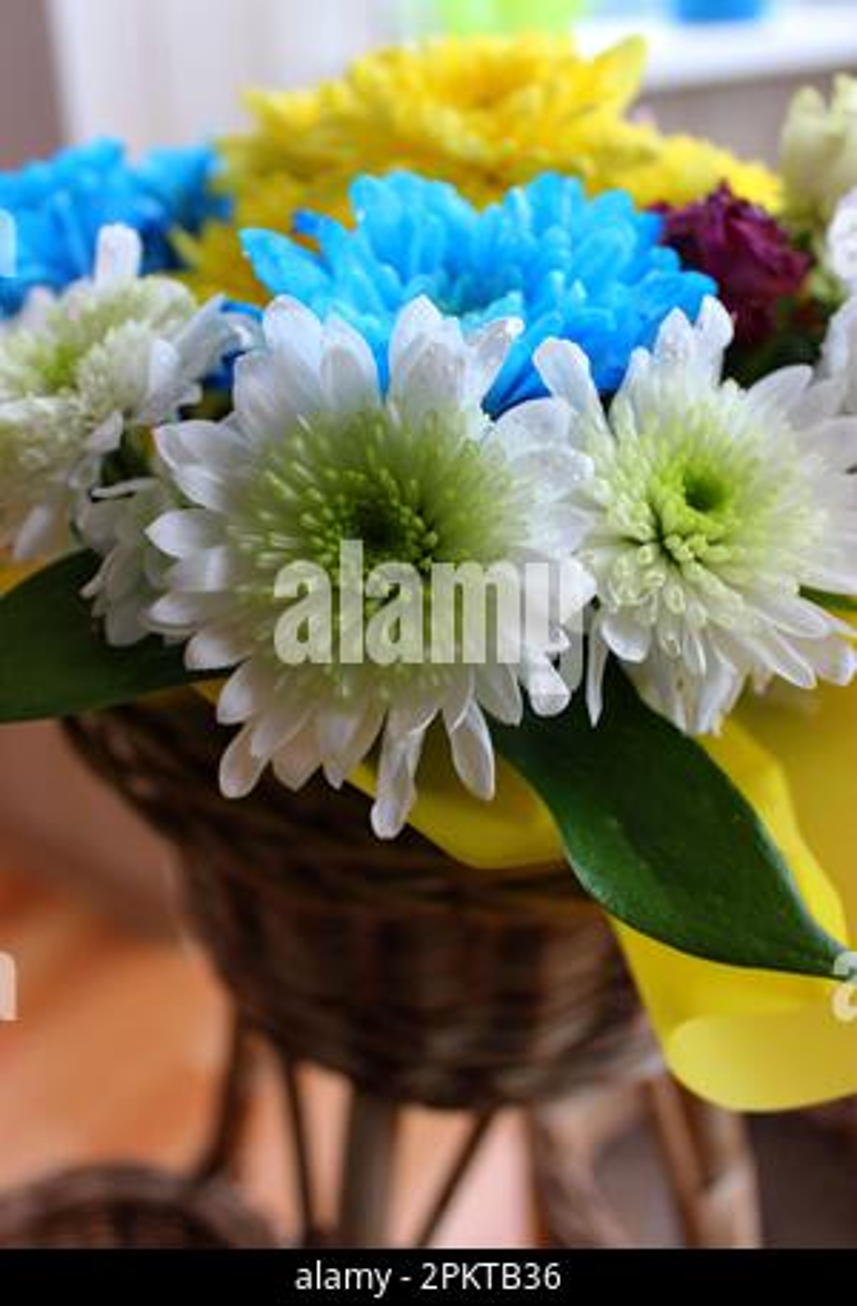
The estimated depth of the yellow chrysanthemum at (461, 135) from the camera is 40.3 cm.
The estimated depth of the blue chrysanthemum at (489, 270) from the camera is 35.3 cm.
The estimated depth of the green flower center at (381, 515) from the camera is 31.9 cm.
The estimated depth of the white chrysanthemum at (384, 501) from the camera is 31.8 cm.
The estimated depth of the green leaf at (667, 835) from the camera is 33.9 cm.
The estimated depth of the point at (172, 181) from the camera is 44.9 cm.
